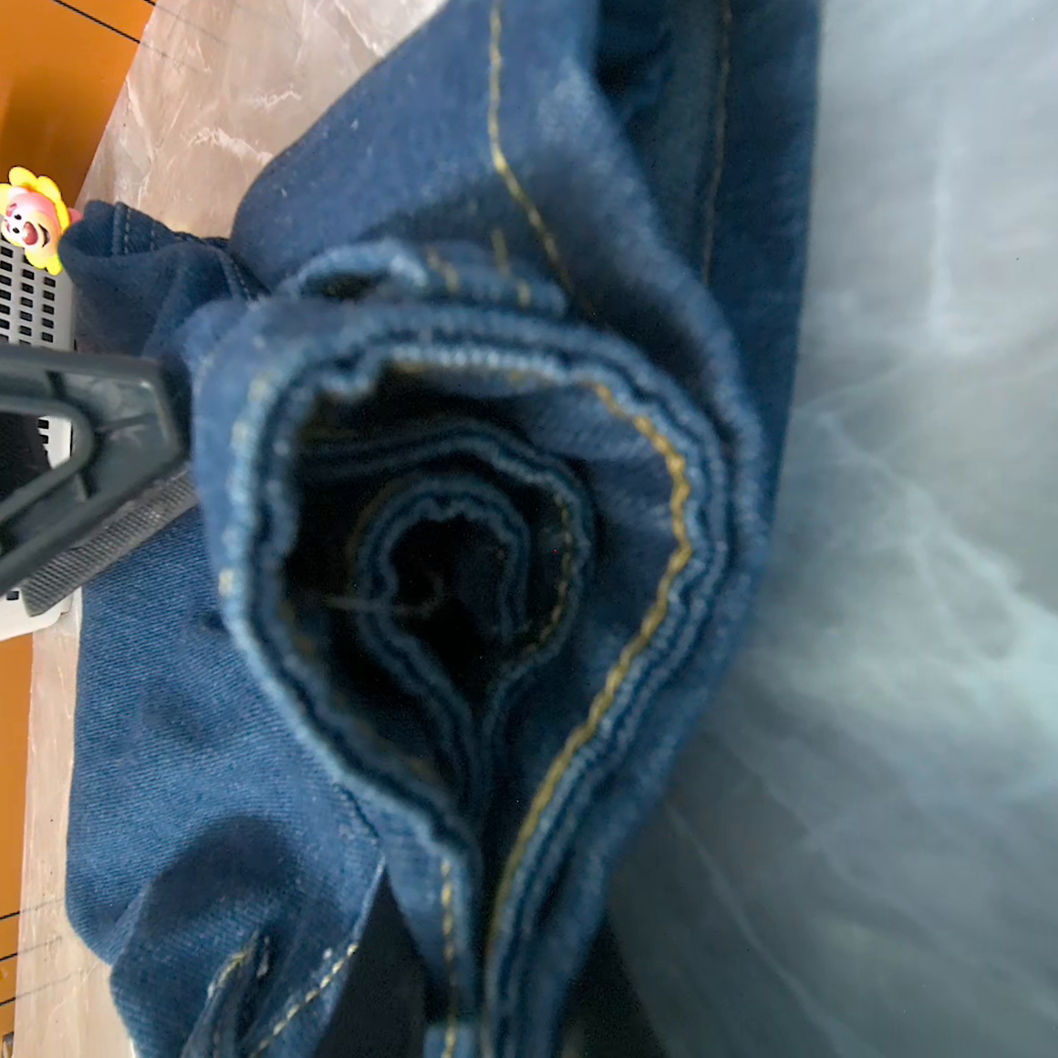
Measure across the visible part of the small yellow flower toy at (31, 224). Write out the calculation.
Real size ≈ 4.3 cm
Endpoints: (12, 244), (61, 195)
Apparent size = sqrt((61 - 12)^2 + (244 - 195)^2) = 69 px
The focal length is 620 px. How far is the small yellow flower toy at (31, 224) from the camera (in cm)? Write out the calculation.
Depth = focal length * real size / apparent size = 620 * 4.3 / 69 = 38.6 cm
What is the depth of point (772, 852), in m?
0.078
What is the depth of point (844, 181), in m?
0.074
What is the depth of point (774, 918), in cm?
7.7
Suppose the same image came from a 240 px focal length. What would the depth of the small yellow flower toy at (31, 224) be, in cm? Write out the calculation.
Depth = focal length * real size / apparent size = 240 * 4.3 / 69 = 15.0 cm
